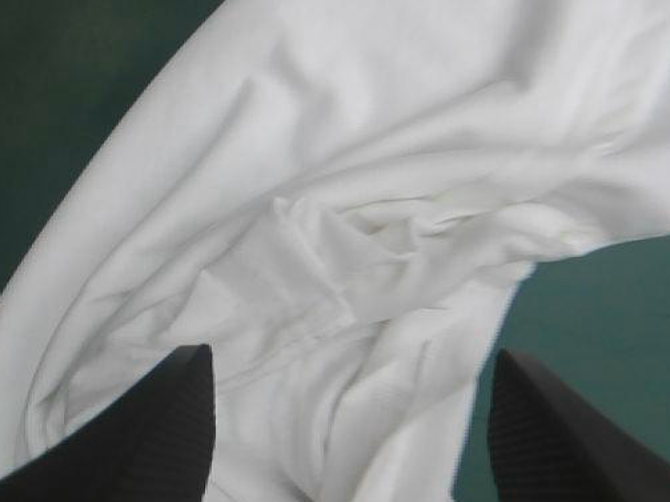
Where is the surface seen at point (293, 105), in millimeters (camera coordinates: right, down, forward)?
(-16, -57, 256)

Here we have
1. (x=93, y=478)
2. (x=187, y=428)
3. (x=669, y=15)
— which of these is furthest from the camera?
(x=669, y=15)

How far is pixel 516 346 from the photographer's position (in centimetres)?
27.0

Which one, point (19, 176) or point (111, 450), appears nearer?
point (111, 450)

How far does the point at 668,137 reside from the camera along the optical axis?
25.4 centimetres

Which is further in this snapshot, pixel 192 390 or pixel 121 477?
pixel 192 390

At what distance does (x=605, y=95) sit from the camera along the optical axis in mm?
254

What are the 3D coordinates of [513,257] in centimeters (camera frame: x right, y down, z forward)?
(7.2, 0.3, 26.4)

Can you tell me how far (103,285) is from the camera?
26.4 centimetres

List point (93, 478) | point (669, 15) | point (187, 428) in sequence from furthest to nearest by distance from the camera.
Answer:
point (669, 15), point (187, 428), point (93, 478)

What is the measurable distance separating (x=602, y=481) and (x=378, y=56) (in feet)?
0.679

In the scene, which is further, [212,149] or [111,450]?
[212,149]

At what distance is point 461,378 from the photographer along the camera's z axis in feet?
0.890

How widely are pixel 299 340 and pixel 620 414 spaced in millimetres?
133

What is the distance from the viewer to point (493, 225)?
0.262 metres

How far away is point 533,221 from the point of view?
0.262 metres

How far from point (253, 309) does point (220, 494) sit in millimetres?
79

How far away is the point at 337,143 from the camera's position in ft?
0.852

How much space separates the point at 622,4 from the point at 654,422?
16.6 centimetres

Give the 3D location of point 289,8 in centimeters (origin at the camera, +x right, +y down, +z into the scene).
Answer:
(-1.7, -9.3, 25.0)

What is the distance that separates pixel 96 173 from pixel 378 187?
0.111m

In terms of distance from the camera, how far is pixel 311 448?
277 millimetres

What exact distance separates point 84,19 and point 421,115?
14.3 cm
